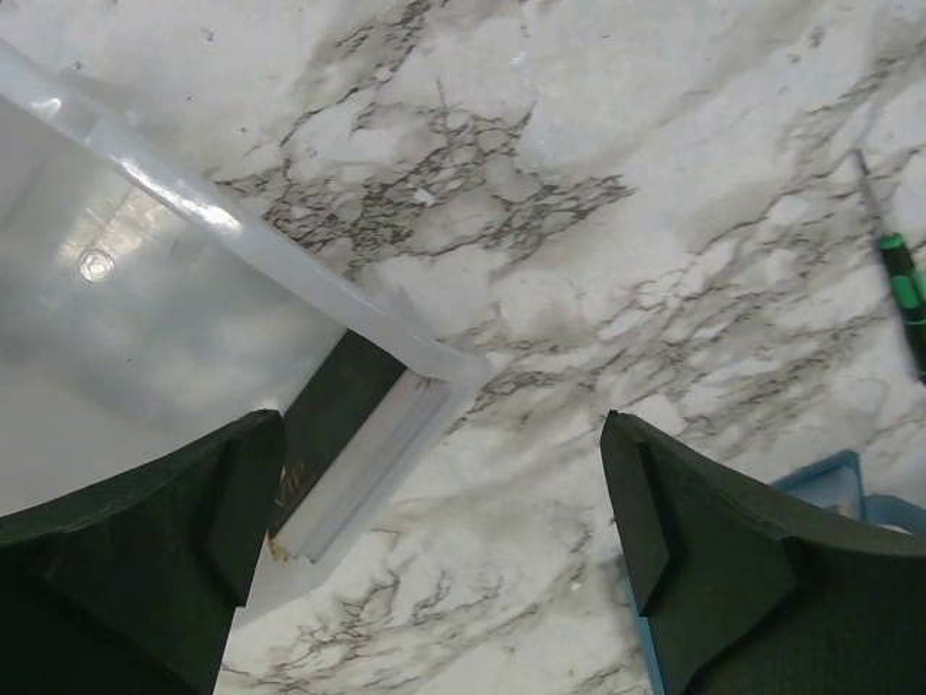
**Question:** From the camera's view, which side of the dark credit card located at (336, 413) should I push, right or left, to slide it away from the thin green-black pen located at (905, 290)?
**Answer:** right

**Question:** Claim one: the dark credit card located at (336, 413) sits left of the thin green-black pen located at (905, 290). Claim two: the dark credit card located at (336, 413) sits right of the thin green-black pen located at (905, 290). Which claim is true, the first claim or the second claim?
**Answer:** the first claim

